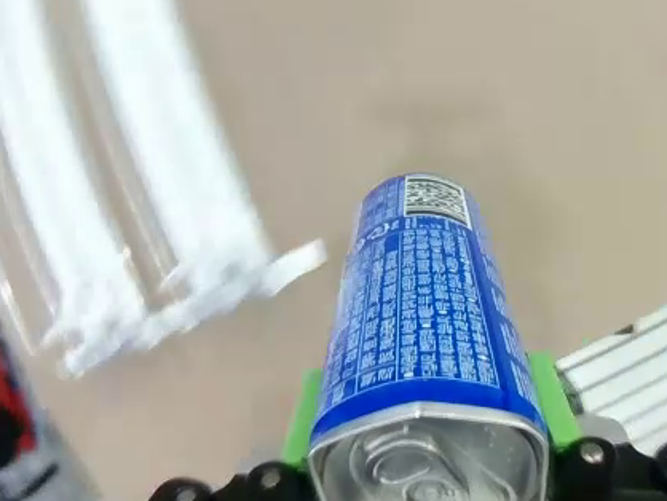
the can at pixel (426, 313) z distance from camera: 128 mm
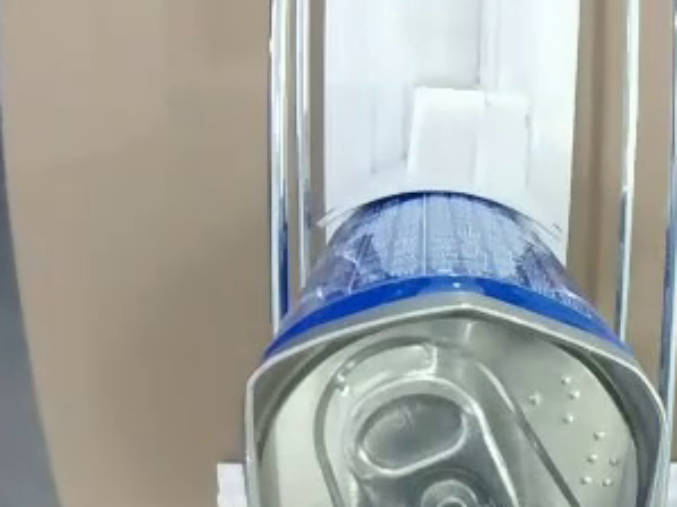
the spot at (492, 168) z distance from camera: 208 mm
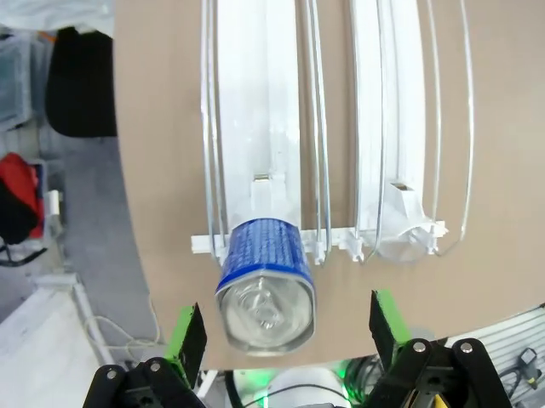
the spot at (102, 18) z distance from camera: 543 mm
